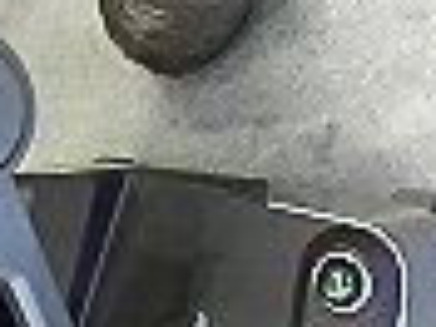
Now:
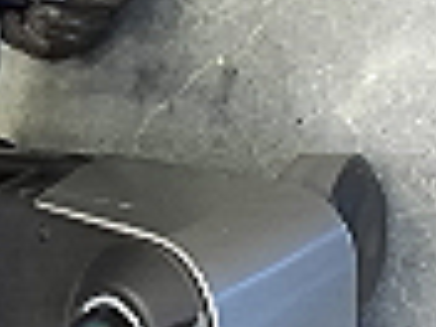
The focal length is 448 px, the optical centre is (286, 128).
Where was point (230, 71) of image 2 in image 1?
[334, 127]
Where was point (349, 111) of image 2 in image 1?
[426, 162]
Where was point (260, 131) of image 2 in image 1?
[355, 171]
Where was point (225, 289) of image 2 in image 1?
[405, 253]
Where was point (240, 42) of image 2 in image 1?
[343, 106]
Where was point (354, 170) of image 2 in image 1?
out of view
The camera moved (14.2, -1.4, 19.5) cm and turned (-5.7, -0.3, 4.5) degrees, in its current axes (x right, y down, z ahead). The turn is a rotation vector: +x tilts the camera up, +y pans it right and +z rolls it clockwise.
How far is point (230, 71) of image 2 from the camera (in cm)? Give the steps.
Match in image 1: (334, 127)
Lens distortion: small
Without the rotation = (334, 127) rotated by (5.7, 0.3, -4.5) degrees = (335, 78)
Shift in x = 335 - 230 = 105 px
Pixels from centre = 335 - 286 = 49 px
Depth = (focal length * move right - pixels from centre * move ahead) / shift = (448 * 14.2 - 49 * 19.5) / 105 = (6361.6 - 955.5) / 105 = 5406.1 / 105 = 51.5 cm
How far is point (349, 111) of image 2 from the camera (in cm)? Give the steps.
Match in image 1: (426, 162)
Lens distortion: small
Without the rotation = (426, 162) rotated by (5.7, 0.3, -4.5) degrees = (429, 106)
Shift in x = 429 - 349 = 80 px
Pixels from centre = 429 - 286 = 143 px
Depth = (focal length * move right - pixels from centre * move ahead) / shift = (448 * 14.2 - 143 * 19.5) / 80 = (6361.6 - 2788.5) / 80 = 3573.1 / 80 = 44.7 cm
